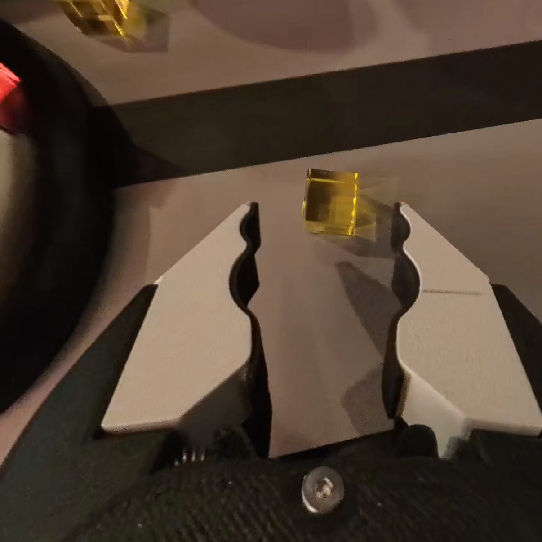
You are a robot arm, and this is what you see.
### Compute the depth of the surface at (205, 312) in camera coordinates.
90 mm

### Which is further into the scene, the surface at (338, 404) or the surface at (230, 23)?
The surface at (230, 23)

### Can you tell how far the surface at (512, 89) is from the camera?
178 mm

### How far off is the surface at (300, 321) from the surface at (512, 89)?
176 mm

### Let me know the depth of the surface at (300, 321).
182 mm

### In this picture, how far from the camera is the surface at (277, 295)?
185 mm

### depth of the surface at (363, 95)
189 mm

